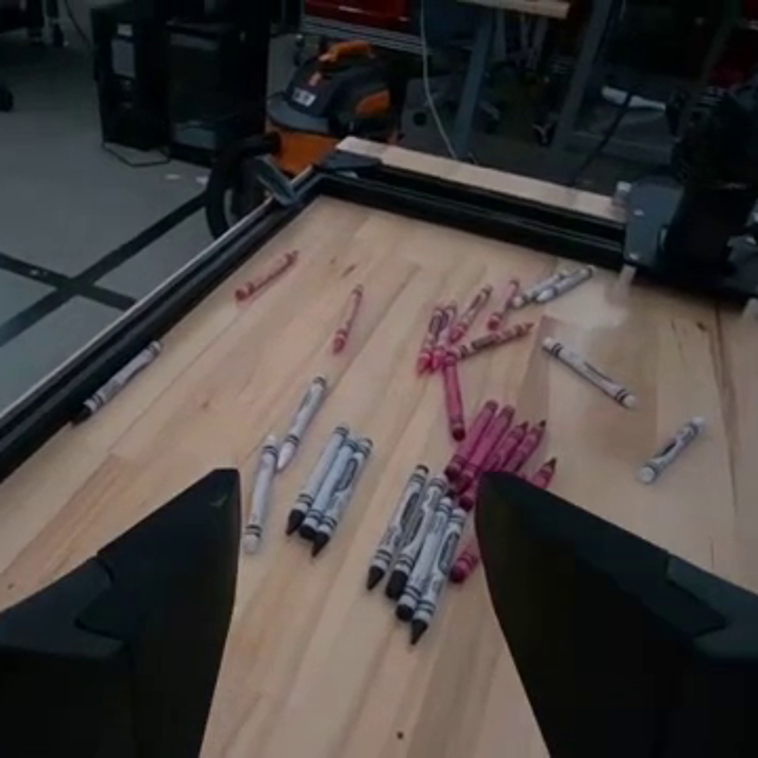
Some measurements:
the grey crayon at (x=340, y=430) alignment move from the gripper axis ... right by 7 mm, then down by 114 mm
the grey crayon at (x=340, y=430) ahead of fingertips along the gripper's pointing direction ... 289 mm
